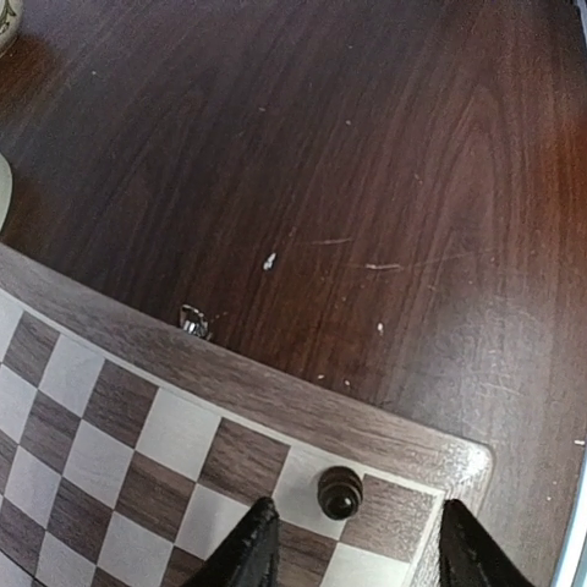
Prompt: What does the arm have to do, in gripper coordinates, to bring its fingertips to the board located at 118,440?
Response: 103 mm left / 27 mm down / 48 mm forward

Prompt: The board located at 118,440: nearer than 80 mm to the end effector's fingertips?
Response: No

